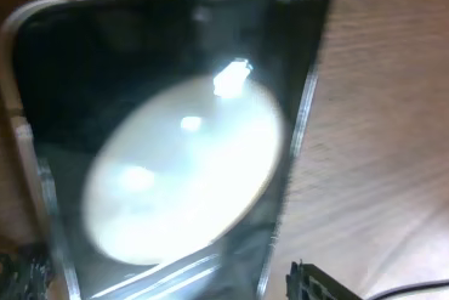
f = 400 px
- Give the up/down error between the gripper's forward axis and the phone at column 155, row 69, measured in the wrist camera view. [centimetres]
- 5.2 cm up
